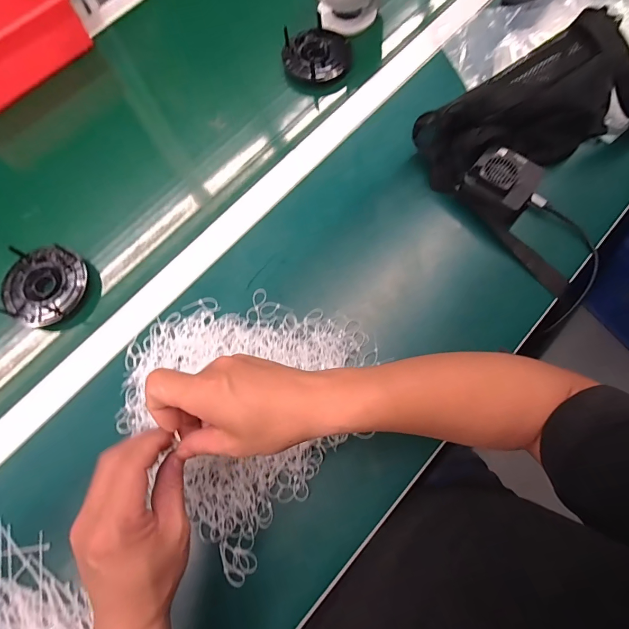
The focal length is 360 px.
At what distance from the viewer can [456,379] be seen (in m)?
0.274

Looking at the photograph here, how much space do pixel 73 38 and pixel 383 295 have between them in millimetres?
618

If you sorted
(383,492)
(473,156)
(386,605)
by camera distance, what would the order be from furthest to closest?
1. (473,156)
2. (383,492)
3. (386,605)

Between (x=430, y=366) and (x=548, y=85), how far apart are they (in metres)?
0.394

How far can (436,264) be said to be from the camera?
0.438 metres

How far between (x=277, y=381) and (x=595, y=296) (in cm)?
123.2

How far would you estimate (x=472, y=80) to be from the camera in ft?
1.637

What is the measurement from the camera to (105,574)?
23.9 centimetres

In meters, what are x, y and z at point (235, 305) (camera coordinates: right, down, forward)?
(-0.093, -0.010, 0.438)

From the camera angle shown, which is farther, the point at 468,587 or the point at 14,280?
the point at 14,280

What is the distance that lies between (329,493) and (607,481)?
0.810 feet

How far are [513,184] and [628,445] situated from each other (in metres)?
0.306

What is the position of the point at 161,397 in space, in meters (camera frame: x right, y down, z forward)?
(-0.106, 0.058, 0.256)

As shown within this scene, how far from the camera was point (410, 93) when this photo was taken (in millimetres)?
518

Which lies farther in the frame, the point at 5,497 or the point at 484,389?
the point at 5,497

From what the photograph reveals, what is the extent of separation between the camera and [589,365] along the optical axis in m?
1.174

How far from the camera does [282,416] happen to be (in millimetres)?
253

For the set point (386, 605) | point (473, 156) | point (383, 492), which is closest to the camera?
point (386, 605)

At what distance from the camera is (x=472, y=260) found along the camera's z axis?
1.421 feet

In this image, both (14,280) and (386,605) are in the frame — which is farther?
(14,280)

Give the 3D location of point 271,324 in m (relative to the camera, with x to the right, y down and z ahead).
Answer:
(-0.049, 0.012, 0.424)

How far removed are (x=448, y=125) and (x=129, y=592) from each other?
52.1 centimetres

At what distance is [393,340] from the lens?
0.413 m
